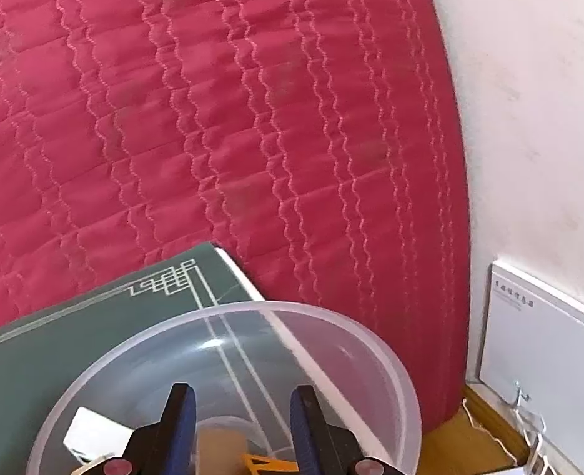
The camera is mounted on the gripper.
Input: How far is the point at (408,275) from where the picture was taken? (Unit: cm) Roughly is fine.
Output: 68 cm, roughly.
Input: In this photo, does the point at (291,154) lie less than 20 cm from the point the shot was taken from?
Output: no
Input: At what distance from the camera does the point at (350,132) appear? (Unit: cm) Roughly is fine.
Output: Around 56 cm.
